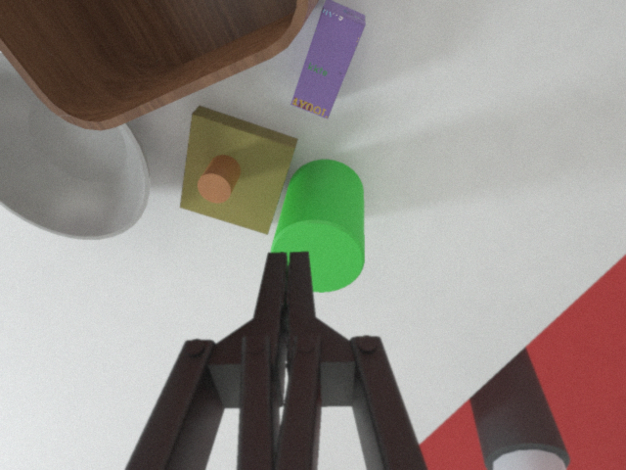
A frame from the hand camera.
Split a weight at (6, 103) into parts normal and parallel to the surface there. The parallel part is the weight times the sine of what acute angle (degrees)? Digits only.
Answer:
42
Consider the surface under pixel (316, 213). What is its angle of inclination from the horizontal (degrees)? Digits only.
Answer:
90
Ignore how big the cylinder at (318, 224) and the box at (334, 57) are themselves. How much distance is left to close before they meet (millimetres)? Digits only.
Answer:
38
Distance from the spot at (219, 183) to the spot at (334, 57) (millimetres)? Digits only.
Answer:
98
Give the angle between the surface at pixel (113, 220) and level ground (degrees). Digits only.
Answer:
61
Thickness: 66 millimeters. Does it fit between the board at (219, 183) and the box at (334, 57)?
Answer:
Nope.
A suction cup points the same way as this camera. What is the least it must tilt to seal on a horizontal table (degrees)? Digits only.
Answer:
37
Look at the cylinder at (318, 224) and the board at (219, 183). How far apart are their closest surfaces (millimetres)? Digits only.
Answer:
3
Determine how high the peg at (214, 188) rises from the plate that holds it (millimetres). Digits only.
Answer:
26
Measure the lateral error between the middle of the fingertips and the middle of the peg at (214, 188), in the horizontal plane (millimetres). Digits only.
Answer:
71
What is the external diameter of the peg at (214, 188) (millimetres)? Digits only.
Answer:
21
